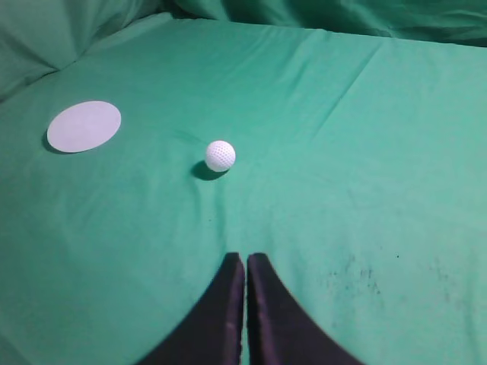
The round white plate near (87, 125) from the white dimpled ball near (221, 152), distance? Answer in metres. Just about 0.287 metres.
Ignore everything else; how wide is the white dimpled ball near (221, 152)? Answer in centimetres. I'd say 3.9 centimetres.
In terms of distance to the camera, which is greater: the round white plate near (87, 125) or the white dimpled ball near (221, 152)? It's the round white plate.
